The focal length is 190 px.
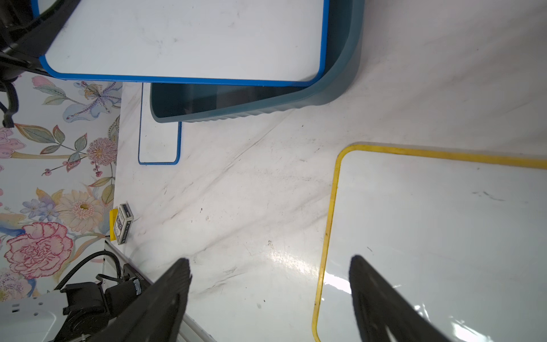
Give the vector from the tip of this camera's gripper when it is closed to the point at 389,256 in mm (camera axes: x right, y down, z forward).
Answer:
(116, 31, 87)

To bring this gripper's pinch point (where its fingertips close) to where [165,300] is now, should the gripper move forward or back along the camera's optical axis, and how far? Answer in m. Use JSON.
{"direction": "back", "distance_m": 0.021}

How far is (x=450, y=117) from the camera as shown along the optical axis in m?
0.16

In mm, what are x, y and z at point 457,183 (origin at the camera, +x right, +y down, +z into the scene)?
(157, 15, 158)

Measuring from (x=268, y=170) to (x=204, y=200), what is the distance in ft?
0.51

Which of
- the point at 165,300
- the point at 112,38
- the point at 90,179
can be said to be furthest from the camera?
the point at 90,179

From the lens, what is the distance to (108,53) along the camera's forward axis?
0.18 m

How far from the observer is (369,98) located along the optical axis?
200mm

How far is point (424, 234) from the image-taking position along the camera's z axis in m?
0.17

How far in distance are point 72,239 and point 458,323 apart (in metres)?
0.92

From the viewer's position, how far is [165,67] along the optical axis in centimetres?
18.4

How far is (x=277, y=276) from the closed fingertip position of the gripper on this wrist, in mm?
181

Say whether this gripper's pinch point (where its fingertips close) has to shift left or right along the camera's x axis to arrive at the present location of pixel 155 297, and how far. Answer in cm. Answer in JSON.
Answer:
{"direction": "left", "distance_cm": 4.1}

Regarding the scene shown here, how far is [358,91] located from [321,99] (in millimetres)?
46

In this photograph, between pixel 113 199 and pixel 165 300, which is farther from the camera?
pixel 113 199

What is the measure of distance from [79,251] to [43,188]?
0.22 meters

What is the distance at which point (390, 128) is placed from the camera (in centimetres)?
18.8

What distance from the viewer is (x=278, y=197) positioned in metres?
0.26

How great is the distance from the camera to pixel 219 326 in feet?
1.03

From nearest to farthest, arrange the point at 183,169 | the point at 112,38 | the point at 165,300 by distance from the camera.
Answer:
the point at 165,300, the point at 112,38, the point at 183,169

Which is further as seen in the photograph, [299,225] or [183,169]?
[183,169]

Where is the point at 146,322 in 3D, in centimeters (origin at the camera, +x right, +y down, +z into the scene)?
(-4.0, 4.9, 6.4)

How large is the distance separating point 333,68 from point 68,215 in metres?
0.85

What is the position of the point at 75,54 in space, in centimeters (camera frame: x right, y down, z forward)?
(-18.4, -9.8, 18.3)

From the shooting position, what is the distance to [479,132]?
0.501 ft

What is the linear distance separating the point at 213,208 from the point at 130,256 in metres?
0.40

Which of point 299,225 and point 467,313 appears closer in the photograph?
point 467,313
